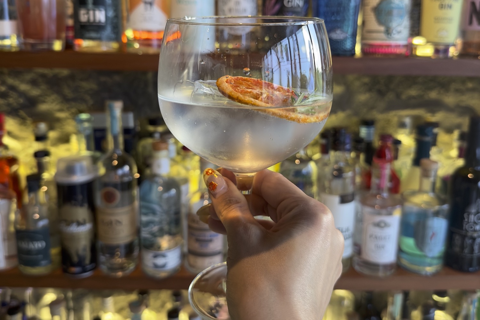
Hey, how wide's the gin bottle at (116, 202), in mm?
69 millimetres
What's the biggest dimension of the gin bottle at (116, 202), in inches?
11.8 inches
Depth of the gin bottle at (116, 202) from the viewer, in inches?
43.6 inches
